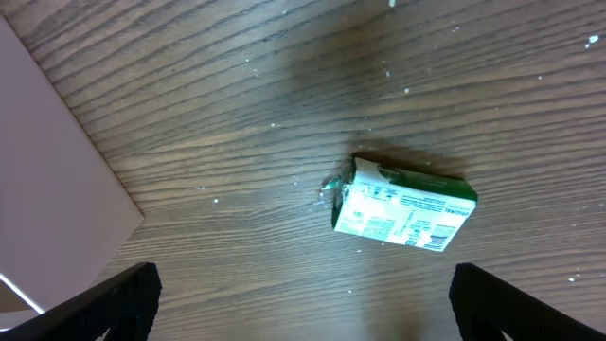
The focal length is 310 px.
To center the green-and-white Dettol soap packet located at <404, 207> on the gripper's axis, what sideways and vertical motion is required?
right by 7.0 cm, down by 3.9 cm

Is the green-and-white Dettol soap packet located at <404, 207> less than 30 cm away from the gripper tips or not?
yes

